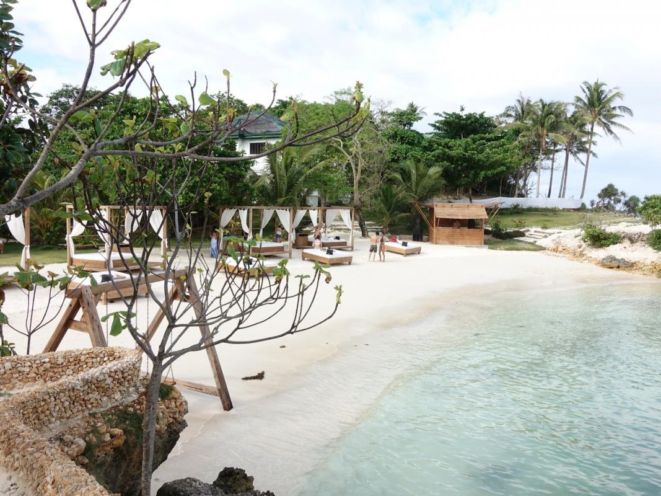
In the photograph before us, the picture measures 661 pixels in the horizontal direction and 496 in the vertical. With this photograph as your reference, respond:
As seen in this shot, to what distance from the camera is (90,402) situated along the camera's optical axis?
365cm

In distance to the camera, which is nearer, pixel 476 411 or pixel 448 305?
pixel 476 411

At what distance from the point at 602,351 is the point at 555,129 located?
106 feet

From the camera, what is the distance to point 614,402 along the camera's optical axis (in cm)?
758

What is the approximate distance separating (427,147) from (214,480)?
27.2 metres

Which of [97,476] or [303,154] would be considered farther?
[303,154]

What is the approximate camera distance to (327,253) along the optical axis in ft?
56.5

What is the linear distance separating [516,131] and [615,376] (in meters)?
32.2

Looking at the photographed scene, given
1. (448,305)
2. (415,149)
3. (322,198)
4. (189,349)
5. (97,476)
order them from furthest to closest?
1. (415,149)
2. (322,198)
3. (448,305)
4. (97,476)
5. (189,349)

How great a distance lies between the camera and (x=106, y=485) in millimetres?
3409

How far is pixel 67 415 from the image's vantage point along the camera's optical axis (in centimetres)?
351

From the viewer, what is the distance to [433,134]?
3376 centimetres

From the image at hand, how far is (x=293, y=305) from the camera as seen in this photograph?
1145 centimetres

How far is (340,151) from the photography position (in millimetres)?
25715

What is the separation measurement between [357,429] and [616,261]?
60.5ft

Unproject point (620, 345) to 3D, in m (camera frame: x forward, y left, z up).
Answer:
(10.40, -6.01, -2.01)

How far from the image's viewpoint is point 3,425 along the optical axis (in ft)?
10.1

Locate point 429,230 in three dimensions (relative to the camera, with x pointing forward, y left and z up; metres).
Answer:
(26.01, -5.13, 0.92)

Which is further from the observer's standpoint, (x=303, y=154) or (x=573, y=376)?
(x=303, y=154)

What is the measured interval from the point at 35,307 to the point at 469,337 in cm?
866

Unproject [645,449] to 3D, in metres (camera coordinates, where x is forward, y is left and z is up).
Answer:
(6.31, -3.96, -2.54)

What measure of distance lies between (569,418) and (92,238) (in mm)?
15207

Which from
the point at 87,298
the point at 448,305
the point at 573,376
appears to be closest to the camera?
the point at 87,298
